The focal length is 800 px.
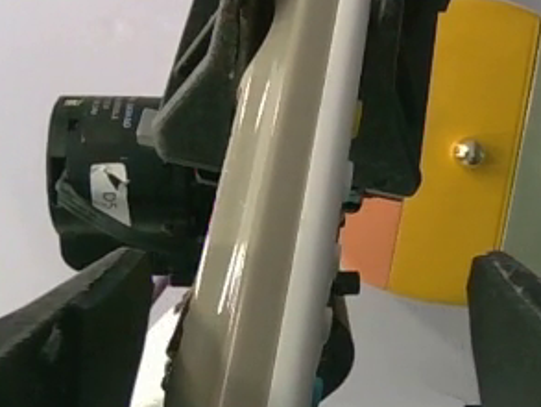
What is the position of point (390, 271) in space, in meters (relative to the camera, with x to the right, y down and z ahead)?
(0.089, 0.049, 0.581)

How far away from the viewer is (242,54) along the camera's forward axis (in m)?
0.167

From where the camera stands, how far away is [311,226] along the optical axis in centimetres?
12.5

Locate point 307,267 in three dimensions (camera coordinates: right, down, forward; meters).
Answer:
(0.006, 0.010, 0.121)

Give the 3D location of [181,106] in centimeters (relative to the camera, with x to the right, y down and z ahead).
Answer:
(-2.1, -2.4, 19.9)

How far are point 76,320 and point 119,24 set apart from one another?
0.655 meters

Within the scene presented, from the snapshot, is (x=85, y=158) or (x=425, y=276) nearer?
(x=85, y=158)

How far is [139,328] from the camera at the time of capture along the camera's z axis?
151mm

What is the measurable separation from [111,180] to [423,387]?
1.923 ft

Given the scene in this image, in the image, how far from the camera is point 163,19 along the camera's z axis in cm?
74.1

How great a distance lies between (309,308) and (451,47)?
18.88 inches

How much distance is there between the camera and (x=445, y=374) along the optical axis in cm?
81.4

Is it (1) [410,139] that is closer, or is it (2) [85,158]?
(1) [410,139]

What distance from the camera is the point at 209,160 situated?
0.721 ft

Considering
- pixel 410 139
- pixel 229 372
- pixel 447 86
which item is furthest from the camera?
pixel 447 86

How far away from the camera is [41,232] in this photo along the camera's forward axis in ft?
2.474

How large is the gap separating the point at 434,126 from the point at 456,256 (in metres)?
0.097

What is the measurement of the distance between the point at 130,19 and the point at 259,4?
1.977 feet

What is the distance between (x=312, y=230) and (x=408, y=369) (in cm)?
71.7

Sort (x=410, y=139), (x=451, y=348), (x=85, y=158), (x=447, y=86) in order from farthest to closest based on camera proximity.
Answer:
(x=451, y=348) → (x=447, y=86) → (x=85, y=158) → (x=410, y=139)

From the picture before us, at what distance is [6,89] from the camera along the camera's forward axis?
0.735 metres

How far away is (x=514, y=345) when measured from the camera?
11.3 centimetres
